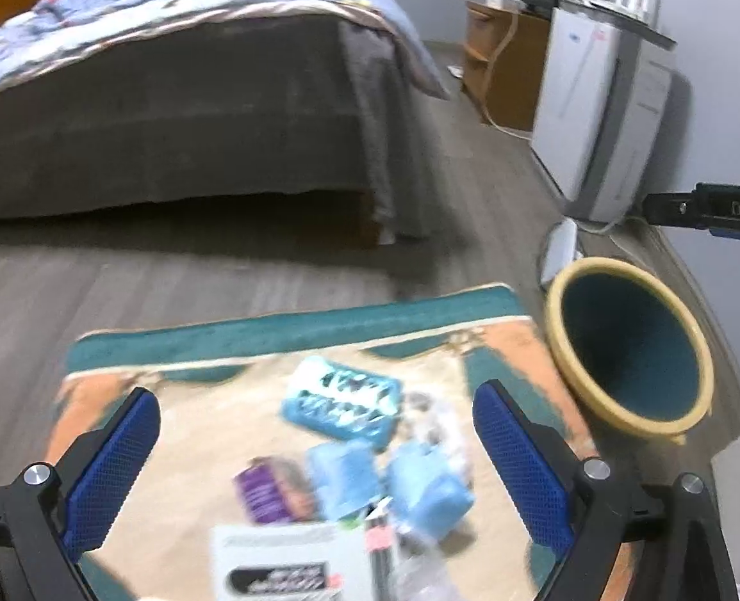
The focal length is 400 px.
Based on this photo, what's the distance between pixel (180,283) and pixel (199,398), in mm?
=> 491 mm.
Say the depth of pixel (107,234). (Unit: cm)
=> 83.6 cm.
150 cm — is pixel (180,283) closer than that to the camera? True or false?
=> True.
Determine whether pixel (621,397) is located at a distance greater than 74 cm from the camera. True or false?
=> False.
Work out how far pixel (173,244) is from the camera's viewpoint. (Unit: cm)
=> 82.8 cm.
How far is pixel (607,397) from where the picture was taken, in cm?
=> 32.6 cm.
